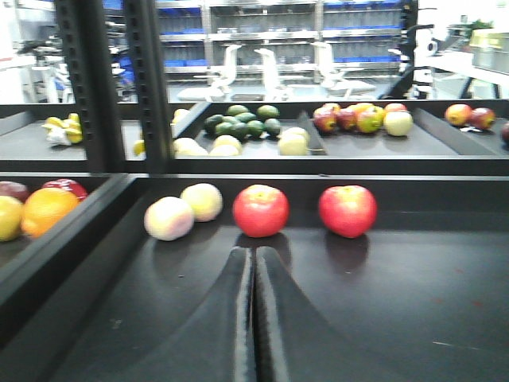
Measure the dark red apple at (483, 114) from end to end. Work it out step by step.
True size ≈ 7.3 cm
Opposite edges: (479, 128), (486, 107)
Size in pixels = √((486 − 479)² + (128 − 107)²) = 22 px
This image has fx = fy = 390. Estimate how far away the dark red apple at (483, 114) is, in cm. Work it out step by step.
Depth = focal length × true size / size in pixels = 390 × 7.3 / 22 = 129.4 cm
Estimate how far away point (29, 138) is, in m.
1.40
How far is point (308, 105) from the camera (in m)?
1.52
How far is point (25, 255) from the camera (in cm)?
54.6
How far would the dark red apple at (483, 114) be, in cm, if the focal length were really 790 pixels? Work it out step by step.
Depth = focal length × true size / size in pixels = 790 × 7.3 / 22 = 262.1 cm
